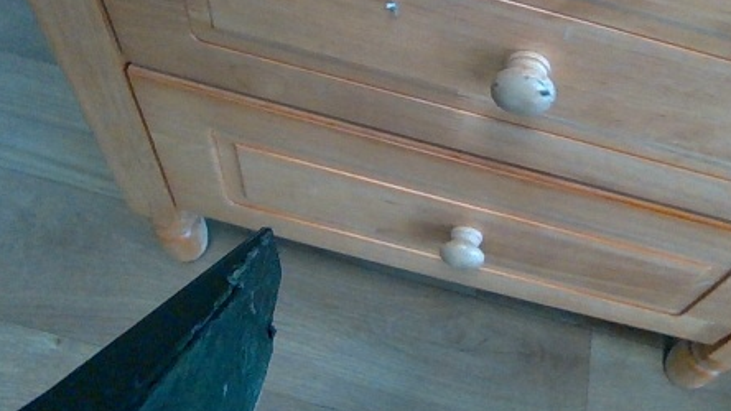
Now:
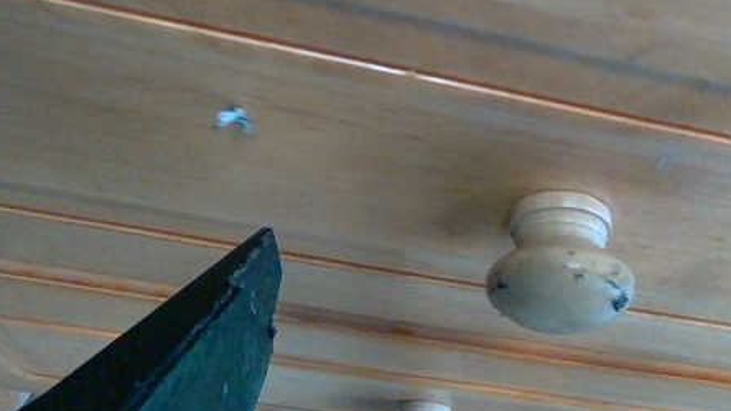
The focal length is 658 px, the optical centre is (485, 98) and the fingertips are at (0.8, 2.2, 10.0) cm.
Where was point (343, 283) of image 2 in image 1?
[426, 116]
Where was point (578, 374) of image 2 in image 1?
[555, 196]
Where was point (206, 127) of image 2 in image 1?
[377, 12]
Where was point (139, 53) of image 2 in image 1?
out of view
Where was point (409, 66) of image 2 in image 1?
out of view
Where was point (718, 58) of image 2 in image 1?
out of view
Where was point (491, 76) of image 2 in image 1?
out of view
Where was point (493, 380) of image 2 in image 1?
[506, 203]
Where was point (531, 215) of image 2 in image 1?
[512, 60]
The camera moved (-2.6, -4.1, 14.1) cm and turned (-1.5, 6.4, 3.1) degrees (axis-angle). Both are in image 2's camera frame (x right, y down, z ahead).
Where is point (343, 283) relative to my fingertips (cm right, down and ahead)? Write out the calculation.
In image 1: (426, 116)
Lens distortion: small
Without the rotation = (426, 116) rotated by (1.5, -6.4, -3.1) degrees = (352, 104)
Parallax in y = 104 - 283 = -179 px
Pixels from centre = 104 - 98 = 6 px
Depth = (focal length × move down - pixels from centre × move ahead) / parallax = (658 × (-4.1) - 6 × 14.1) / (-179) = (-2697.8 - 84.6) / (-179) = -2782.4 / (-179) = 15.5 cm
Right of the camera = (x - centre x) × depth / focal length = (343 - 485) × 15.5 / 658 = -3.3 cm
Down from the camera = (y - centre y) × depth / focal length = (283 - 98) × 15.5 / 658 = 4.4 cm
Offset = (right, down, depth) - fingertips = (-3.3, 4.4, 15.5) - (0.8, 2.2, 10.0) = (-4.1, 2.2, 5.5) cm
Between the fingers? no
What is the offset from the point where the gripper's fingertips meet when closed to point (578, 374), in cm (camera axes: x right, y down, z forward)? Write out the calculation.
In image 1: (555, 196)
Lens distortion: small
Without the rotation = (555, 196) rotated by (1.5, -6.4, -3.1) degrees = (486, 176)
Parallax in y = 176 - 374 = -198 px
Pixels from centre = 176 - 98 = 78 px
Depth = (focal length × move down - pixels from centre × move ahead) / parallax = (658 × (-4.1) - 78 × 14.1) / (-198) = (-2697.8 - 1099.8) / (-198) = -3797.6 / (-198) = 19.2 cm
Right of the camera = (x - centre x) × depth / focal length = (578 - 485) × 19.2 / 658 = 2.7 cm
Down from the camera = (y - centre y) × depth / focal length = (374 - 98) × 19.2 / 658 = 8.1 cm
Offset = (right, down, depth) - fingertips = (2.7, 8.1, 19.2) - (0.8, 2.2, 10.0) = (1.9, 5.9, 9.2) cm
Between the fingers? no
